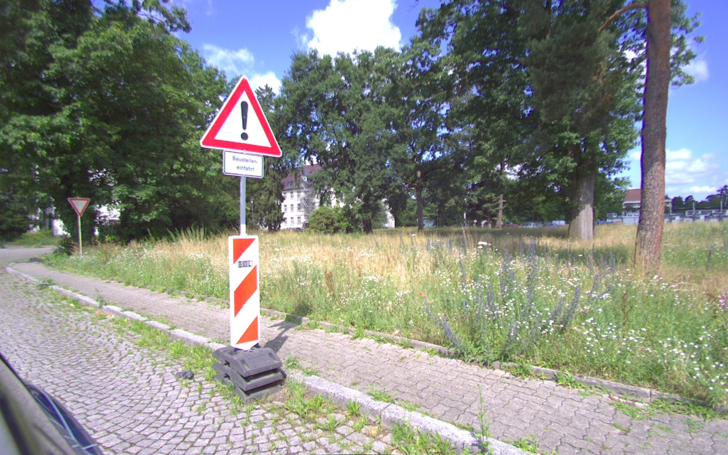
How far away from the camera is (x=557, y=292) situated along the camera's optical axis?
20.0 ft

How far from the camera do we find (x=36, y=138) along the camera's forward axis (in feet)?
49.2

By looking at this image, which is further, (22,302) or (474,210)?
(474,210)

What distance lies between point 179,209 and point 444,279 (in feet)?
79.2

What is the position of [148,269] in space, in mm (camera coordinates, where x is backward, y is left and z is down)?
(-10283, 5717, 1128)

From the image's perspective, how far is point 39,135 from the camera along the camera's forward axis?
15114 mm

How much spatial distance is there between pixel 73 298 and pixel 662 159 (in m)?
14.1

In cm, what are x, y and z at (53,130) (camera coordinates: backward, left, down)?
(-1541, 1241, -380)

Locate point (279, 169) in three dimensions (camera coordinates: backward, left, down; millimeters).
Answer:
(-54015, 11283, -7843)

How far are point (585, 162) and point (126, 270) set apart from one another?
23909 mm

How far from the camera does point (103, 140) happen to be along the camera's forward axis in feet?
61.0

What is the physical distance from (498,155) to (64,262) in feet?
75.4

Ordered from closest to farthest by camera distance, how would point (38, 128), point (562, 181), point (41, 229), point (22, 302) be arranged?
point (22, 302) → point (38, 128) → point (562, 181) → point (41, 229)

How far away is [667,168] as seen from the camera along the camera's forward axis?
9441 mm

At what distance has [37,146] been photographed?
1736cm

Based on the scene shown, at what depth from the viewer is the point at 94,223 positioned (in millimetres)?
18510

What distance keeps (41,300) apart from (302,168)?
1690 inches

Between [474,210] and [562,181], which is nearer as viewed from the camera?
[562,181]

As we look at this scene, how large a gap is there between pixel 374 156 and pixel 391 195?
4.45 meters

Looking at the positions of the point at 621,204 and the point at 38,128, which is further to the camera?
the point at 621,204

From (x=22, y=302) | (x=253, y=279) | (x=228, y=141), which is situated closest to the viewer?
(x=228, y=141)

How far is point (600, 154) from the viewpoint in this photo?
21.5 m

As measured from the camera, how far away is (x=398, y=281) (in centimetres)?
743
